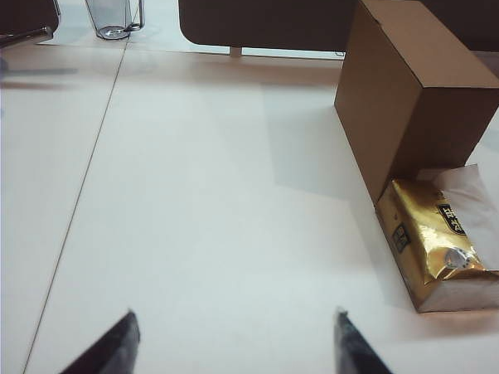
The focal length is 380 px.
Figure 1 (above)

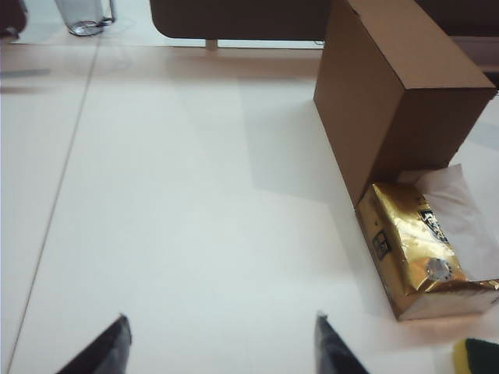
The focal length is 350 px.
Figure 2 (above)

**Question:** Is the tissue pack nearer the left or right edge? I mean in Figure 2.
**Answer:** Right

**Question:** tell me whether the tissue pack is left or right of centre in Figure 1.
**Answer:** Right

